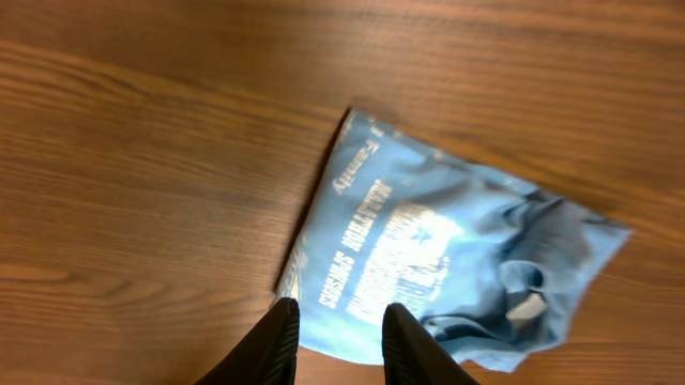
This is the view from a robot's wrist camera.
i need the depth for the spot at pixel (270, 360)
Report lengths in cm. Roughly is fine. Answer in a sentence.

The camera is separated from the spot at pixel (270, 360) by 6 centimeters.

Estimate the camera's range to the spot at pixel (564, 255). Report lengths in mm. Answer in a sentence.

In this image, the depth of the spot at pixel (564, 255) is roughly 247 millimeters.

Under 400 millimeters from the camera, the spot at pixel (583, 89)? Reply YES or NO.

YES

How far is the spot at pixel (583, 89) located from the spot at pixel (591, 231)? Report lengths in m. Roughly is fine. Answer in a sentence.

The actual distance between the spot at pixel (583, 89) and the spot at pixel (591, 231) is close to 0.11 meters.

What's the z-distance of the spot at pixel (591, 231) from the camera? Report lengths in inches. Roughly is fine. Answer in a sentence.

The distance from the camera to the spot at pixel (591, 231) is 10 inches.

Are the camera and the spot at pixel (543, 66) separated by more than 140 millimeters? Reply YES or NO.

YES

